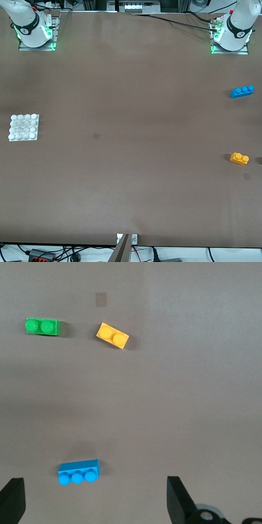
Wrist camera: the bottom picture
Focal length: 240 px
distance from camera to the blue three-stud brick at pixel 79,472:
56.2cm
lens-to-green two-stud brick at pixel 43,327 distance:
47.2cm
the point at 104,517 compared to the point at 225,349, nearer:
The point at 225,349
